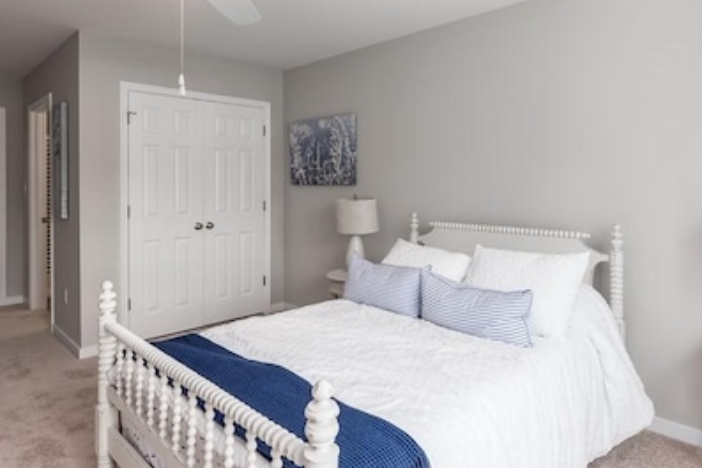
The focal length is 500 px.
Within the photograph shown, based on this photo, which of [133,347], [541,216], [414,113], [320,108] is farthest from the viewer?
[320,108]

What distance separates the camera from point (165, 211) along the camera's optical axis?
14.2 feet

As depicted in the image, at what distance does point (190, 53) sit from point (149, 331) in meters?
2.34

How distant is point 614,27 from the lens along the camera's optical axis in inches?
101

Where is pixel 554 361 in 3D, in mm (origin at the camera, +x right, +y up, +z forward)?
(835, -513, 2037)

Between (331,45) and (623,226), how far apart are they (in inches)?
102

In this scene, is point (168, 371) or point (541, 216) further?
point (541, 216)

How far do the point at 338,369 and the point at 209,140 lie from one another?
10.3ft

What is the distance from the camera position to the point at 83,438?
110 inches

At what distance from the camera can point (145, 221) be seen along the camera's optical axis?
4215mm

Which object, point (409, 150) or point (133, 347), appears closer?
point (133, 347)

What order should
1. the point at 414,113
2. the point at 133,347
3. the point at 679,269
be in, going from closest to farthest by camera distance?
the point at 133,347 → the point at 679,269 → the point at 414,113

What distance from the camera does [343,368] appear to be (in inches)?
77.9

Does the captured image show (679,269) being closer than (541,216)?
Yes

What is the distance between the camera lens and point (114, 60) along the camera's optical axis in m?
3.89

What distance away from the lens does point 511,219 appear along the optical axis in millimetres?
3127

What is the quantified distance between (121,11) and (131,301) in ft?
7.12

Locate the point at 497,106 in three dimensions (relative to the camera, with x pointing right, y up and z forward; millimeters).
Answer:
(958, 830, 3134)

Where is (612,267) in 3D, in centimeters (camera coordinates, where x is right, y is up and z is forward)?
(140, -17, 259)

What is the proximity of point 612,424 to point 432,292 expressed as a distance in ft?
3.25

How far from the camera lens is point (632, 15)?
249 centimetres

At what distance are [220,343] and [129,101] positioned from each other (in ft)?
8.28

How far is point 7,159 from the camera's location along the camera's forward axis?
5.61 m
